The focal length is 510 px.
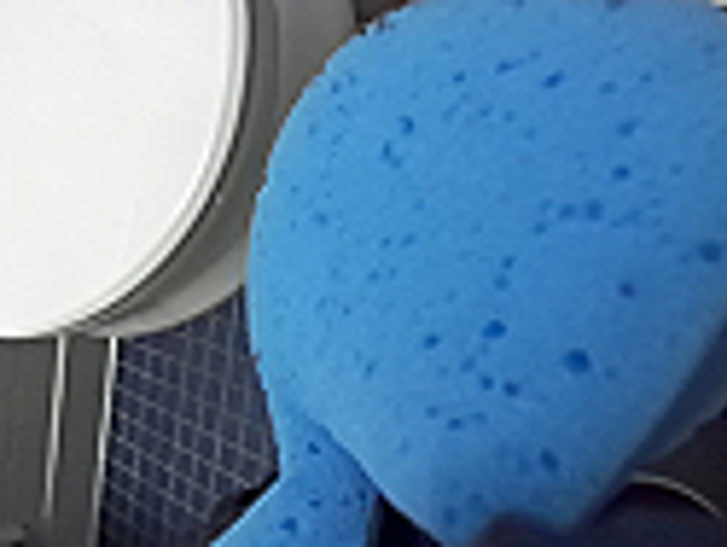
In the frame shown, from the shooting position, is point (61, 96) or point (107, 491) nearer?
point (61, 96)

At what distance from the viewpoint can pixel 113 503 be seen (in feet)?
3.237

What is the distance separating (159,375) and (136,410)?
0.100m

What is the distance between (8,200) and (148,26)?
0.534 ft

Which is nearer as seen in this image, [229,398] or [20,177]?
[20,177]

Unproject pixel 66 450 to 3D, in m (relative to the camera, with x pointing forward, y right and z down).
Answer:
(0.914, -0.548, 0.328)

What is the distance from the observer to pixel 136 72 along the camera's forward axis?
26.8cm

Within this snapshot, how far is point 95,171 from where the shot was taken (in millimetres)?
284

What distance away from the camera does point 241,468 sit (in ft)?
2.690

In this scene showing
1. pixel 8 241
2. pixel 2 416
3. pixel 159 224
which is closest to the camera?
pixel 159 224

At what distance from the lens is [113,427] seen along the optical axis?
0.984m

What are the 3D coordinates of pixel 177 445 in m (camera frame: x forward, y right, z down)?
(0.894, -0.333, 0.308)

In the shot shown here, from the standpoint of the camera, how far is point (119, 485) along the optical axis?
3.199 feet

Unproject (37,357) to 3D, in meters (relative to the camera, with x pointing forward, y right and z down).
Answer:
(0.847, -0.558, 0.145)

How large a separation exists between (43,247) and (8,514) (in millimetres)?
819

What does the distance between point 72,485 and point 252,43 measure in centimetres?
99.6

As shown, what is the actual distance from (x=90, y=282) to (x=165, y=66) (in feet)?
0.417

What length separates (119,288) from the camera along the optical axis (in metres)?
0.273

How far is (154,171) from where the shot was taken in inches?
10.45

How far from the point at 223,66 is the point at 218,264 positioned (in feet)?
0.341

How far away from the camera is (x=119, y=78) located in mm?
274

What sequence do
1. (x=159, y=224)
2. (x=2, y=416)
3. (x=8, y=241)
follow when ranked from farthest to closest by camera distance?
1. (x=2, y=416)
2. (x=8, y=241)
3. (x=159, y=224)
